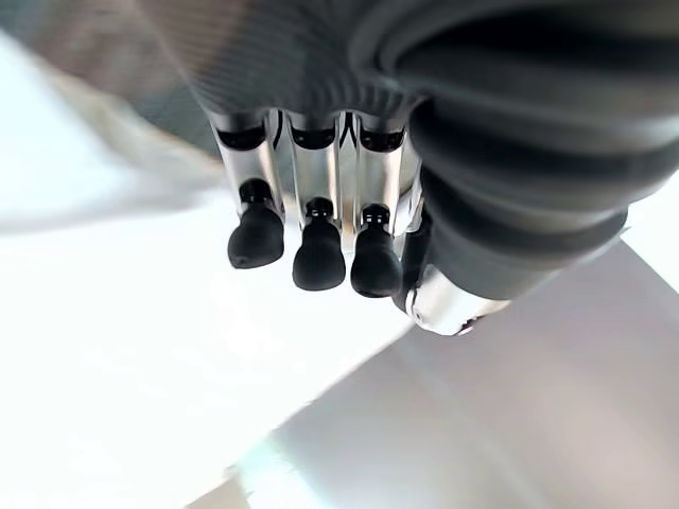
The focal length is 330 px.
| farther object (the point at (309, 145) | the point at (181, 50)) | The point at (309, 145). |
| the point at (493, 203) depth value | 7 centimetres. |
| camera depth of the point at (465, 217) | 8 centimetres. |
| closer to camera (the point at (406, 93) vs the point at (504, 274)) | The point at (406, 93). |
